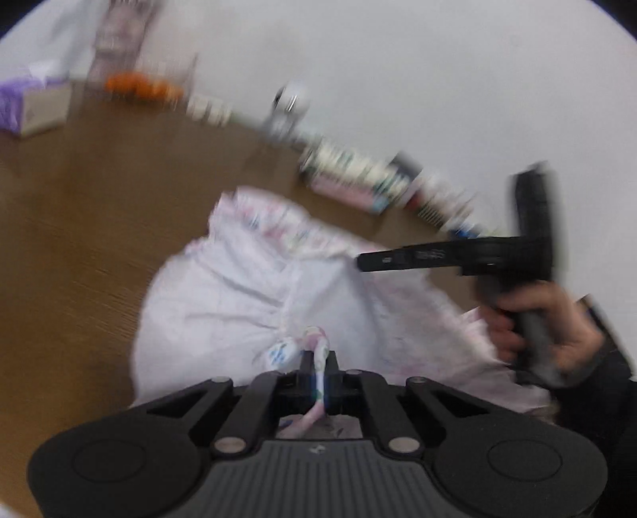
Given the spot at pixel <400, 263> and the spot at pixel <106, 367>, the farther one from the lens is the spot at pixel <400, 263>.
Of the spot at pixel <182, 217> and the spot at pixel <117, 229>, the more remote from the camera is the spot at pixel <182, 217>.
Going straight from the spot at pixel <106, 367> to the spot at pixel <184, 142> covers 0.385 m.
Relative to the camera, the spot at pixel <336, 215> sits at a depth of 0.435 m.
